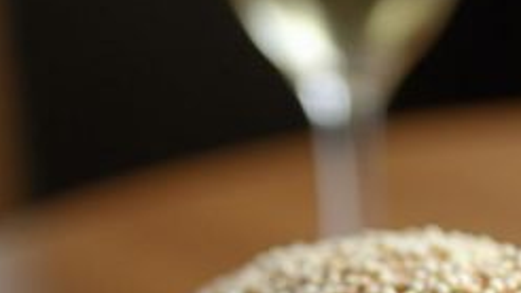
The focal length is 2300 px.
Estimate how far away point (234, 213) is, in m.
0.649
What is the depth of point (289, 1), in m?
0.585
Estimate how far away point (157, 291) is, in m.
0.593
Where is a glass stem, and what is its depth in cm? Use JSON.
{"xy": [344, 151], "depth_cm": 63.8}
